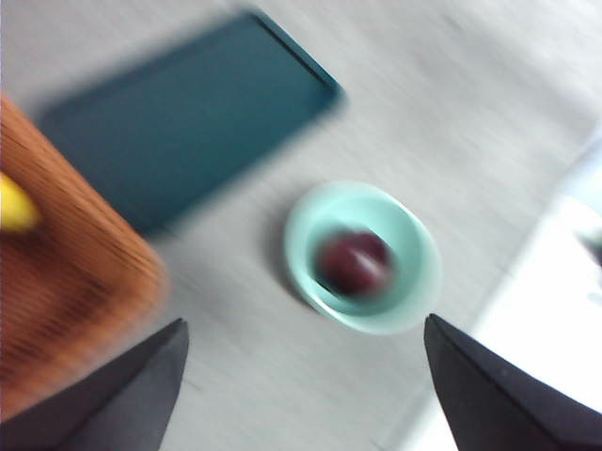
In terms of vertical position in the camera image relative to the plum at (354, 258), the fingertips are further down.
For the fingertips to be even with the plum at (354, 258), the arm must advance 200 mm.
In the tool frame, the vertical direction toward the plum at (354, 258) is down.
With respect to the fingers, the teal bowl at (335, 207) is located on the right.
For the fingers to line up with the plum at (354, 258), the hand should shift 35 mm to the right.
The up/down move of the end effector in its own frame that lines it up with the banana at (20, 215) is 23 mm down.
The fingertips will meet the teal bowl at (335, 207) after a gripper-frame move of 23 mm to the right, 46 mm down and 257 mm forward.
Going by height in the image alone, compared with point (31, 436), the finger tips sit higher.
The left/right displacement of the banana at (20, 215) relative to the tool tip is 194 mm to the left.
